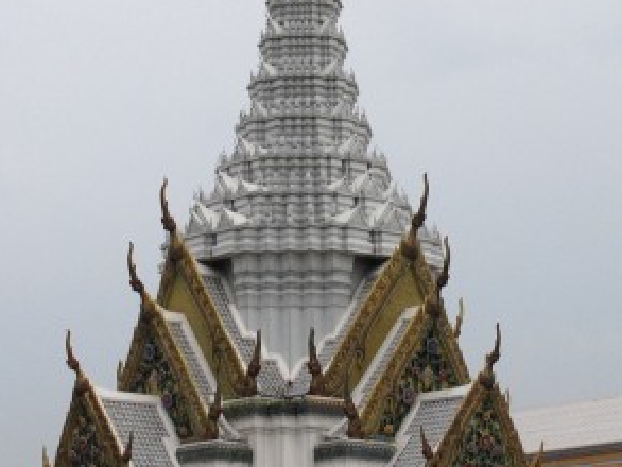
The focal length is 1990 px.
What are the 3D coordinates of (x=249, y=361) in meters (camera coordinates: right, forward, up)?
(-1.03, 33.38, -2.15)

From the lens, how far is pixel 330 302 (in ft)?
113

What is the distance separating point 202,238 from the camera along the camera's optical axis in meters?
35.6

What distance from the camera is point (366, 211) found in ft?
116

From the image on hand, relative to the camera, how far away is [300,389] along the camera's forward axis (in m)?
32.9

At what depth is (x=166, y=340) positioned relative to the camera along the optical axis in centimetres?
3411

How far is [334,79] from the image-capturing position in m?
36.6

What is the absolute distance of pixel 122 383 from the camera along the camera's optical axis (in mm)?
35020

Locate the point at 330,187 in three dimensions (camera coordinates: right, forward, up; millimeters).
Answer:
(339, 35250, 808)

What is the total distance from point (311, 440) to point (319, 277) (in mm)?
3433

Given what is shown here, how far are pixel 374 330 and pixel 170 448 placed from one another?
4028 mm

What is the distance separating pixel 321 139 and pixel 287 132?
0.67m

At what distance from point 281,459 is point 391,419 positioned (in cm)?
201

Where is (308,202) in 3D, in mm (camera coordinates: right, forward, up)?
(-37, 35127, 543)

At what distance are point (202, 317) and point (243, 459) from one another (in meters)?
3.08

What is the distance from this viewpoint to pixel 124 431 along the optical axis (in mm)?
33048

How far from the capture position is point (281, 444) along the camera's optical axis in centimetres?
3244

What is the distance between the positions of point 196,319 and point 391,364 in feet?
12.1
